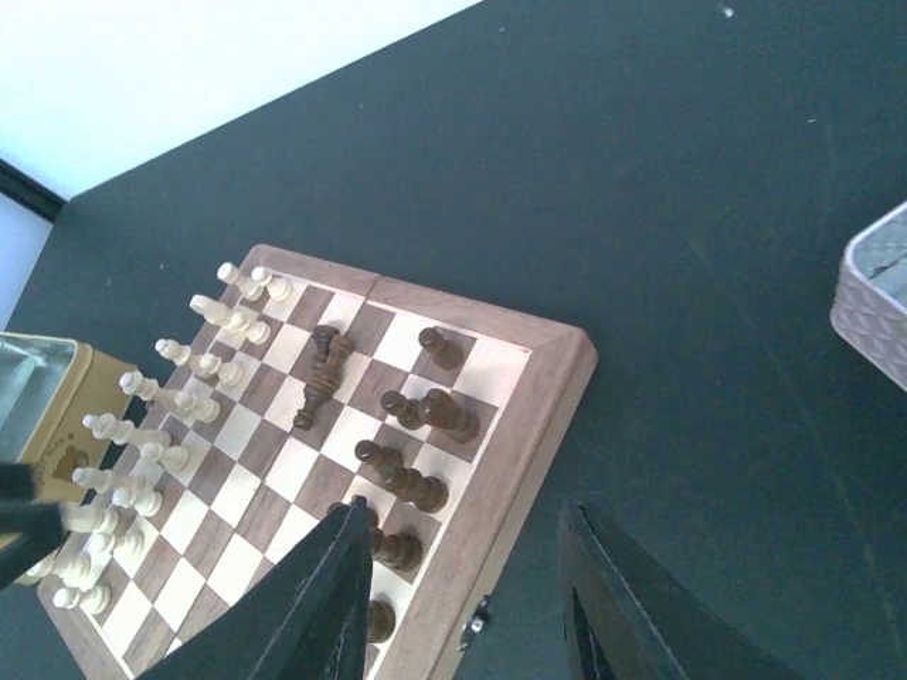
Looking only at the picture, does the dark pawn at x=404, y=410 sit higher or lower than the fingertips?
higher
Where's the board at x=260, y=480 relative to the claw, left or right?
left
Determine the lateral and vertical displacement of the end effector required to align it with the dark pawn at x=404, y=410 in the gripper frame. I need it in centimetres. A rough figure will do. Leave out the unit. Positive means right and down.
(-3, 8)
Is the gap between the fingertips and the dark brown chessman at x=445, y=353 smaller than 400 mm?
yep
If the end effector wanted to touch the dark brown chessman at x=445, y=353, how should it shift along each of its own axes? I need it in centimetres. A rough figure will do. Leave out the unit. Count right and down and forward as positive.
(-1, 6, 18)
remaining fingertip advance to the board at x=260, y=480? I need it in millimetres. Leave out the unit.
181
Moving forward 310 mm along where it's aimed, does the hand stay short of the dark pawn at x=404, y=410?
nope
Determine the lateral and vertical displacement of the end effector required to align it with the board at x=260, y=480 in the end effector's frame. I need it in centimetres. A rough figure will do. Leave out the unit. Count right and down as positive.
(-12, 14)
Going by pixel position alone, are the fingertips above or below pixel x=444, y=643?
above
